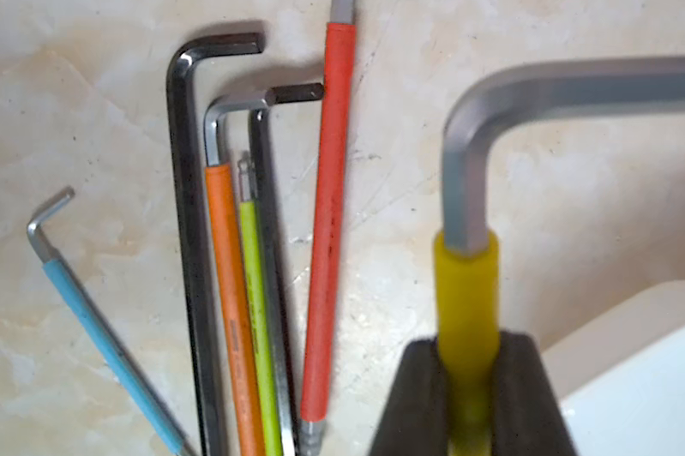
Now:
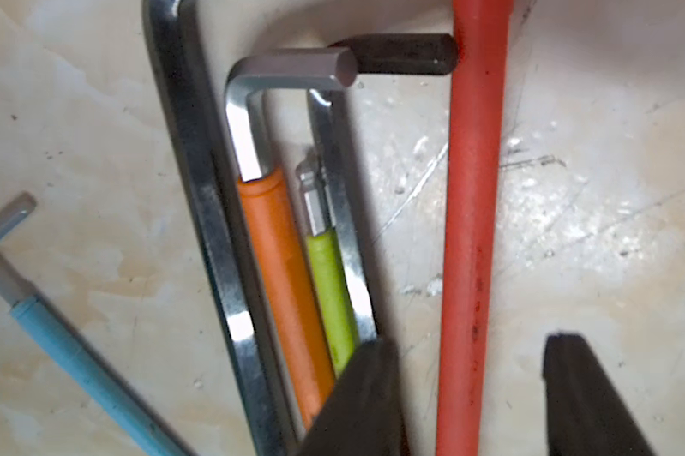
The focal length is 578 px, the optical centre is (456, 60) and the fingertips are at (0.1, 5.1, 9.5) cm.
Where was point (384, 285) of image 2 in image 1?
[281, 238]
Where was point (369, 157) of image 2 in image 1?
[278, 157]
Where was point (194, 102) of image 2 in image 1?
[185, 123]
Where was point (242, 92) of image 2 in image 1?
[214, 115]
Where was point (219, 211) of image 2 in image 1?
[189, 190]
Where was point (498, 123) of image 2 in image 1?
[346, 133]
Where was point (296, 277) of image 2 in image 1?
[231, 227]
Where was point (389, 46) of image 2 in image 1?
[292, 89]
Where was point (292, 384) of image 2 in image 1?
[221, 300]
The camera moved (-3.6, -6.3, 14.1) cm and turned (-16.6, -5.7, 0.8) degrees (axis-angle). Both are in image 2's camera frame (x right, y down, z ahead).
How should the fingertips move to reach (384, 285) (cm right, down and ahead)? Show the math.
Match in image 1: (281, 238)
Lens distortion: small
Corrected for the turn = (281, 238) rotated by (16.6, 5.7, -0.8) degrees = (350, 65)
Parallax in y = 65 - 285 = -220 px
Pixels from centre = 65 - 60 = 5 px
Depth = (focal length · move down - pixels from centre · move ahead) / parallax = (578 · (-6.3) - 5 · 14.1) / (-220) = (-3641.4 - 70.5) / (-220) = -3711.9 / (-220) = 16.9 cm
Right of the camera ≈ -2.1 cm
Down from the camera ≈ 6.2 cm
From the fingertips = (right, down, depth) - fingertips = (-2.1, 6.2, 16.9) - (0.1, 5.1, 9.5) = (-2.2, 1.1, 7.4) cm
Between the fingers? no
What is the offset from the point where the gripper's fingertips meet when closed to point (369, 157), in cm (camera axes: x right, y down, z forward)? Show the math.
Match in image 1: (278, 157)
Lens distortion: small
Corrected for the turn = (278, 157) rotated by (16.6, 5.7, -0.8) degrees = (341, -10)
Parallax in y = -10 - 157 = -167 px
Pixels from centre = -10 - 60 = -70 px
Depth = (focal length · move down - pixels from centre · move ahead) / parallax = (578 · (-6.3) - (-70) · 14.1) / (-167) = (-3641.4 - (-987)) / (-167) = -2654.4 / (-167) = 15.9 cm
Right of the camera ≈ -2.4 cm
Down from the camera ≈ 2.5 cm
From the fingertips = (right, down, depth) - fingertips = (-2.4, 2.5, 15.9) - (0.1, 5.1, 9.5) = (-2.5, -2.6, 6.4) cm
Between the fingers? no
